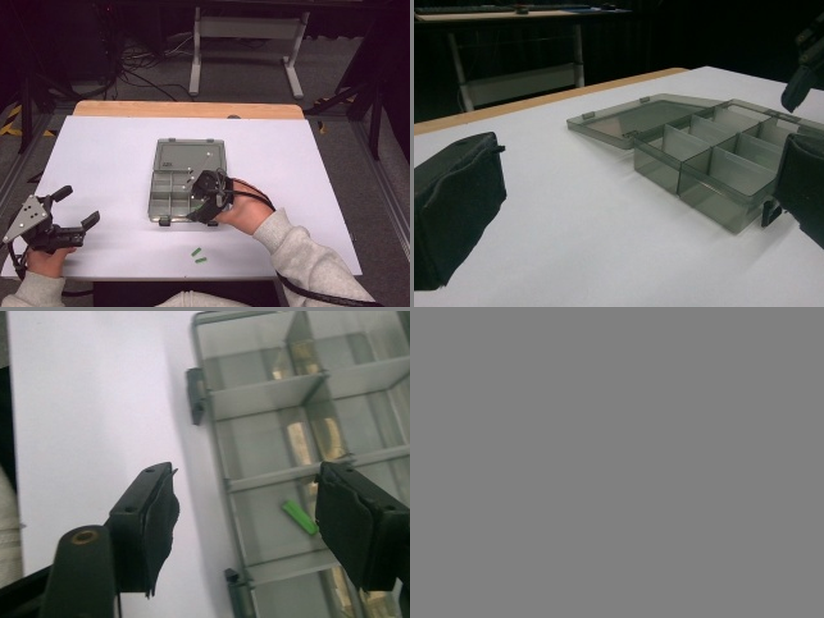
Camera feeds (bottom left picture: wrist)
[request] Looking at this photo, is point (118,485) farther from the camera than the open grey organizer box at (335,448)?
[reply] Yes
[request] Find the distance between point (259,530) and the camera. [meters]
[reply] 0.172
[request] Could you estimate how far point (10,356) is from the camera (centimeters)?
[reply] 20.3
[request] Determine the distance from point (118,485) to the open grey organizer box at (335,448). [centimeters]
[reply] 13.3
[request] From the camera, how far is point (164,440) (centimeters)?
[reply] 18.6
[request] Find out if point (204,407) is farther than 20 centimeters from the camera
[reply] No
